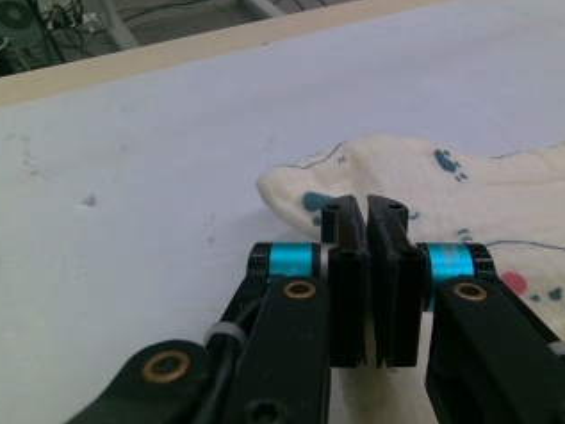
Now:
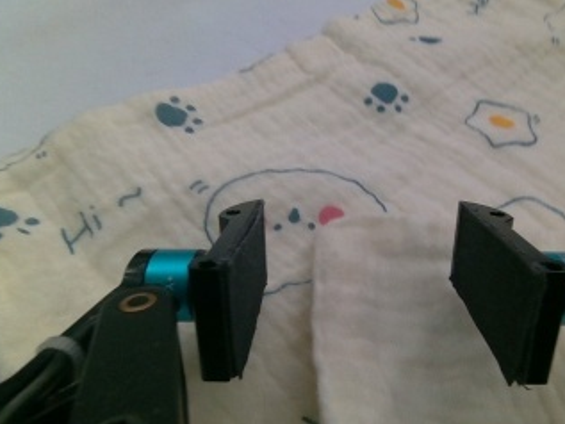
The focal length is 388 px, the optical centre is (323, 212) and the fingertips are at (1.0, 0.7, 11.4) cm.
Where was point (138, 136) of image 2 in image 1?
[421, 166]
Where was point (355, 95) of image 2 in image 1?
out of view
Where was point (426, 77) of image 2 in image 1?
out of view
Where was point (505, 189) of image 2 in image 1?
out of view
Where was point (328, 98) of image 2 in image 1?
out of view
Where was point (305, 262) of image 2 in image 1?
out of view
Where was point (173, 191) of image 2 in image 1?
[443, 229]
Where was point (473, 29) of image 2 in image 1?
out of view
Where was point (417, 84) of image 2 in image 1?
out of view
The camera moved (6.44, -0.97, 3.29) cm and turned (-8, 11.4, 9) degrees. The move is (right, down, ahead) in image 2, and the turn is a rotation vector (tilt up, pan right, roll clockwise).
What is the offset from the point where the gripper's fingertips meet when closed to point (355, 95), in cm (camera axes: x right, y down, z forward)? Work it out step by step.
Match in image 1: out of view, so can't triangulate
Depth ~ 16.2 cm
Right of the camera = (x - centre x) * depth / focal length = (355 - 323) * 16.2 / 388 = 1.3 cm
Down from the camera = (y - centre y) * depth / focal length = (95 - 212) * 16.2 / 388 = -4.9 cm
Offset = (right, down, depth) - fingertips = (1.3, -4.9, 16.2) - (1.0, 0.7, 11.4) = (0.3, -5.6, 4.8) cm
Between the fingers? no
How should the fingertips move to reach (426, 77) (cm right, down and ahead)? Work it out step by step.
Match in image 1: out of view, so can't triangulate
Depth ~ 17.2 cm
Right of the camera = (x - centre x) * depth / focal length = (426 - 323) * 17.2 / 388 = 4.6 cm
Down from the camera = (y - centre y) * depth / focal length = (77 - 212) * 17.2 / 388 = -6.0 cm
Offset = (right, down, depth) - fingertips = (4.6, -6.0, 17.2) - (1.0, 0.7, 11.4) = (3.6, -6.7, 5.8) cm
Between the fingers? no
